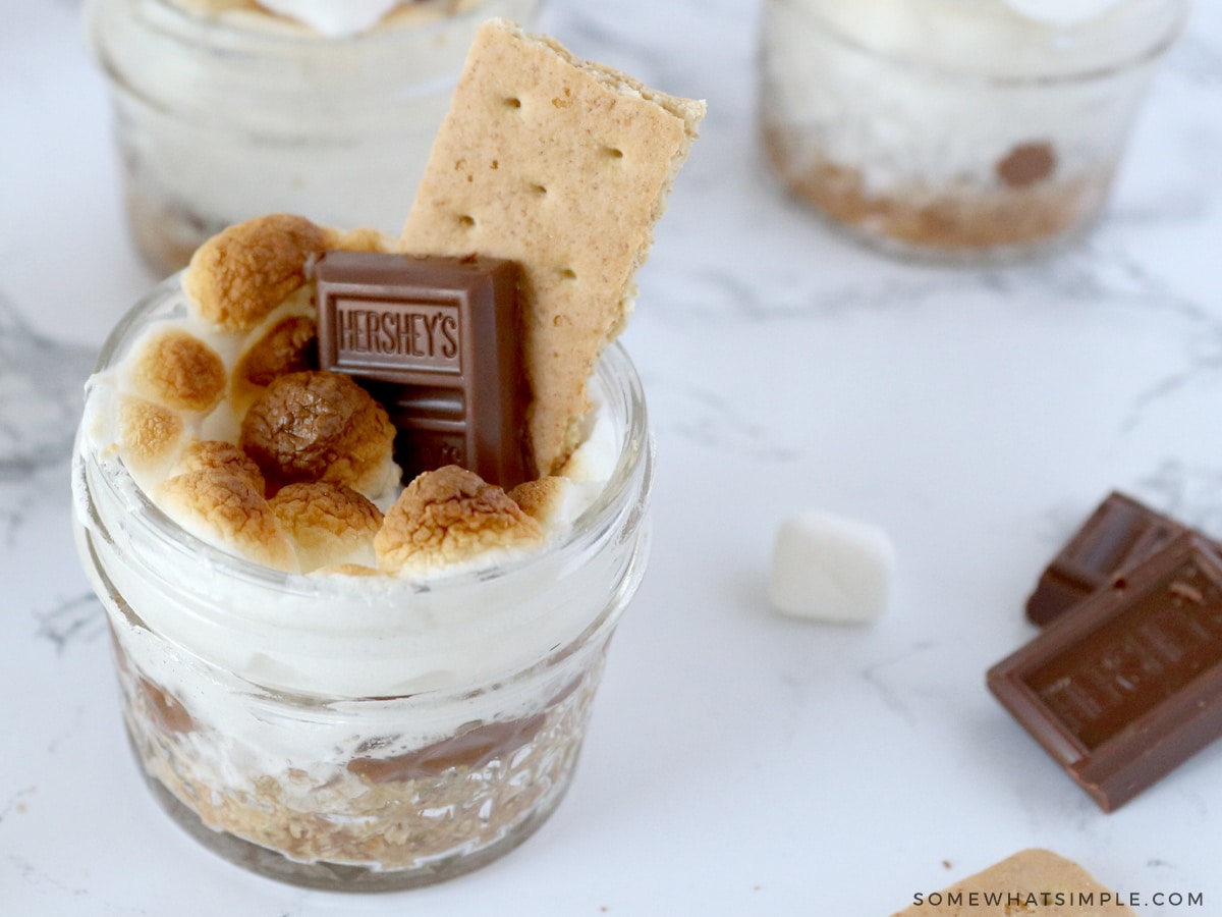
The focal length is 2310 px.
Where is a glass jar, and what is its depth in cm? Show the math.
Pixel: (360, 673)
Edge pixels: (116, 668), (600, 673)
Apparent size = √((600 - 116)² + (673 - 668)²) = 484 px
Real size ≈ 6.0 cm
Depth = focal length × real size / apparent size = 2310 × 6.0 / 484 = 28.6 cm
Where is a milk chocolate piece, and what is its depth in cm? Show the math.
Pixel: (433, 355)
Edge pixels: (352, 252), (525, 477)
Apparent size = √((525 - 352)² + (477 - 252)²) = 284 px
Real size ≈ 3.6 cm
Depth = focal length × real size / apparent size = 2310 × 3.6 / 284 = 29.3 cm
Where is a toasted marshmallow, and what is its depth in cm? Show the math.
Pixel: (451, 524)
Edge pixels: (378, 533), (524, 513)
Apparent size = √((524 - 378)² + (533 - 513)²) = 147 px
Real size ≈ 1.8 cm
Depth = focal length × real size / apparent size = 2310 × 1.8 / 147 = 28.3 cm
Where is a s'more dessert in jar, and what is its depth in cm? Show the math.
Pixel: (391, 490)
Edge pixels: (244, 863), (556, 44)
Apparent size = √((556 - 244)² + (863 - 44)²) = 876 px
Real size ≈ 11.1 cm
Depth = focal length × real size / apparent size = 2310 × 11.1 / 876 = 29.3 cm
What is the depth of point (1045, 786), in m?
0.335
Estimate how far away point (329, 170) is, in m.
0.383
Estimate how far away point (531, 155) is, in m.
0.290
